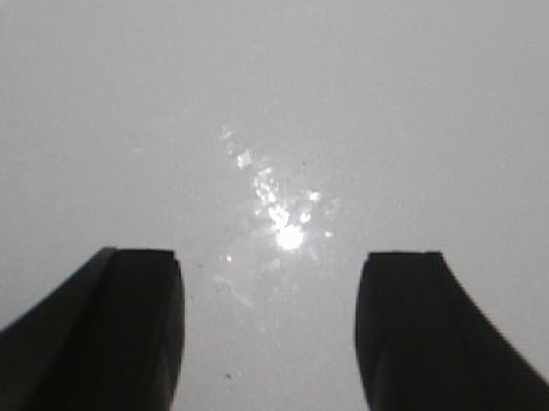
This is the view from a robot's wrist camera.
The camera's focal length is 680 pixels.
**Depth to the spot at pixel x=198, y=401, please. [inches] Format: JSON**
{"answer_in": 14.9}

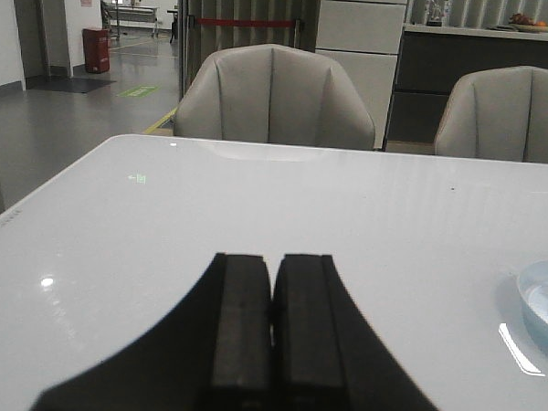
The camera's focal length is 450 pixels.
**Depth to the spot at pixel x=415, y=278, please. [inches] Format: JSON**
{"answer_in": 19.0}

